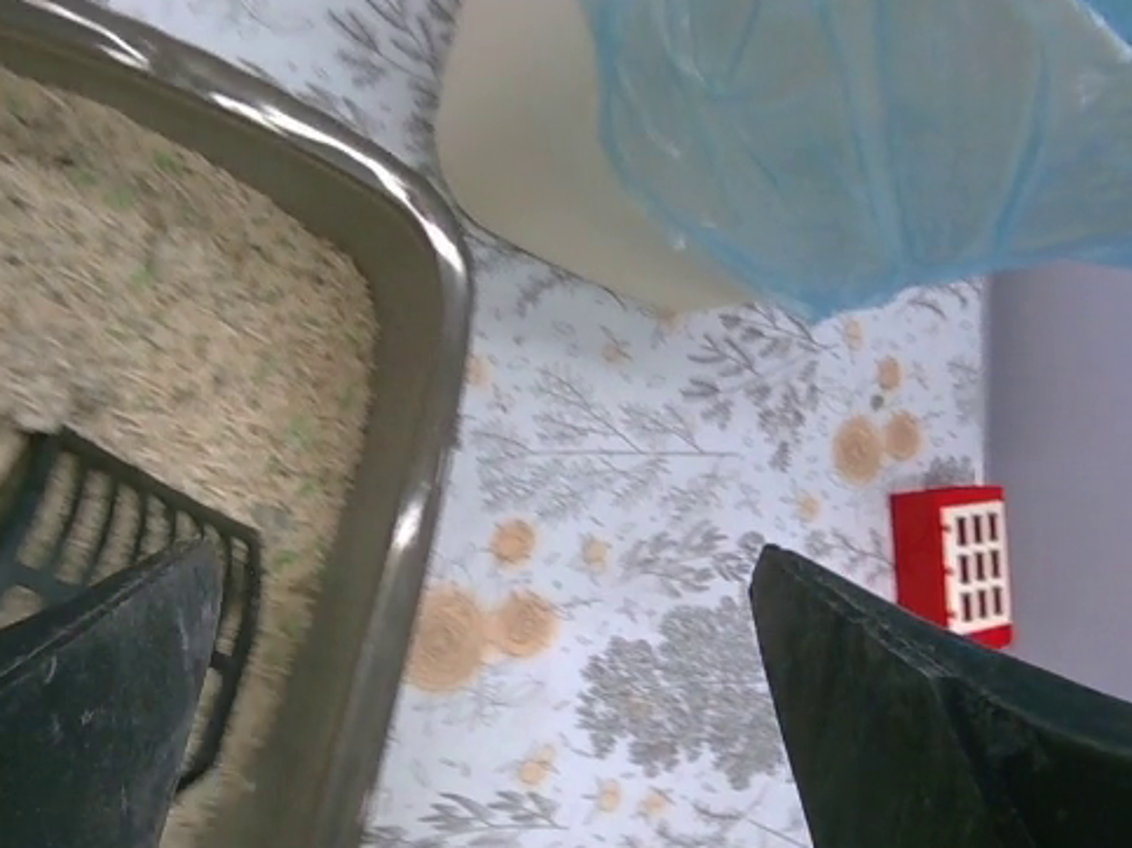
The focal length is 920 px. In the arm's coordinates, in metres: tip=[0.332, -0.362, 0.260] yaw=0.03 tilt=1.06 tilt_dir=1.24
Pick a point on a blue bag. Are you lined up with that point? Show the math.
Blue bag: at (875, 94)
Spot straight below the gripper: (176, 547)
Error right in the picture ~ 0.123 m
Error up in the picture ~ 0.117 m
Picture right, in the arm's axes = (cos(yaw), sin(yaw)) = (cos(0.03), sin(0.03)) = (1.000, 0.030)
Picture up, in the arm's axes = (-sin(yaw), cos(yaw)) = (-0.030, 1.000)
Move = error right * picture right + error up * picture up = 0.123 * (1.000, 0.030) + 0.117 * (-0.030, 1.000) = (0.119, 0.121) m
Goal = tip + move = (0.332, -0.362) + (0.119, 0.121) = (0.451, -0.241) m
Distance to move = sqrt(0.119**2 + 0.121**2) = 0.170 m
Lined up (within 0.02 m)? 0.170 >= 0.02, so no
